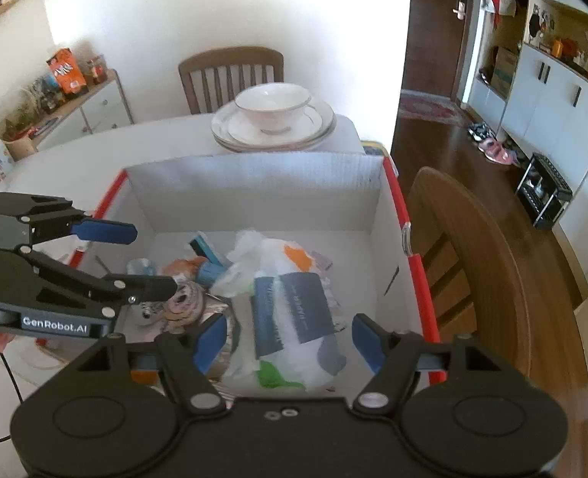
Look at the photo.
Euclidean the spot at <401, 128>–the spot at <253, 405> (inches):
88.7
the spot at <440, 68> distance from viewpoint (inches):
85.2
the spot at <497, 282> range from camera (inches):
10.0
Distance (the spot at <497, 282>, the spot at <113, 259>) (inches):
16.2
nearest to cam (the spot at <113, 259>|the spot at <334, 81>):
spot at <113, 259>
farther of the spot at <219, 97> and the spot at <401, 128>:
spot at <401, 128>
